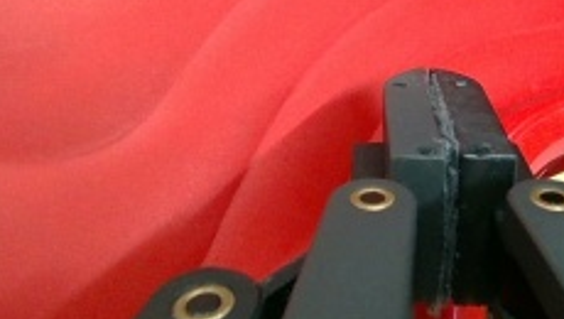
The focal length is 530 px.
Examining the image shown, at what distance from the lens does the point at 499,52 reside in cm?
13.0

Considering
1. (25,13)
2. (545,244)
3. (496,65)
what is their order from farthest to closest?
(496,65) > (25,13) > (545,244)

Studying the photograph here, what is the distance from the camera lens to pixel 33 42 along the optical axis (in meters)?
0.09

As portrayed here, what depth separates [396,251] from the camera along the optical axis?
0.06 m

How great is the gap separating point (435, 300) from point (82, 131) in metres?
0.06

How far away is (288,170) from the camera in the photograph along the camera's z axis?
0.11 metres

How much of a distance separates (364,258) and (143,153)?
0.05 m

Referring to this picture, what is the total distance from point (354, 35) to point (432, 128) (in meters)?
0.04

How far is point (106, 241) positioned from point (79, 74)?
0.03 meters

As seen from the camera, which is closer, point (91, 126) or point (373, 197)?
point (373, 197)

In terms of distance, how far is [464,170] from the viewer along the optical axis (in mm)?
76

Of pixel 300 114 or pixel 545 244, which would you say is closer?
pixel 545 244

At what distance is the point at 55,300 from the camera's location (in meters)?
0.09

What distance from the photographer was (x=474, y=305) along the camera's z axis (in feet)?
0.27

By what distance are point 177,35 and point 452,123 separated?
0.173 feet

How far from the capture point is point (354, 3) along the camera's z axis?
116 millimetres

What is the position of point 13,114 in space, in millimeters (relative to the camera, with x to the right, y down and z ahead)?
(-42, -8, 92)

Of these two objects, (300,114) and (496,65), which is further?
(496,65)

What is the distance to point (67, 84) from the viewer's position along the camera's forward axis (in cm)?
9.4

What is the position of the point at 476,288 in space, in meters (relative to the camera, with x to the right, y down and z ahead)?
(0.031, 0.020, 0.082)

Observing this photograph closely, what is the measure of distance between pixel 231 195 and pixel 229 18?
0.03 metres

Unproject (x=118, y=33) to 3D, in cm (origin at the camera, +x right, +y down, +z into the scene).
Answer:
(-2.8, -2.2, 9.7)

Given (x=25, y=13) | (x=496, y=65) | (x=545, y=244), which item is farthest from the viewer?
(x=496, y=65)
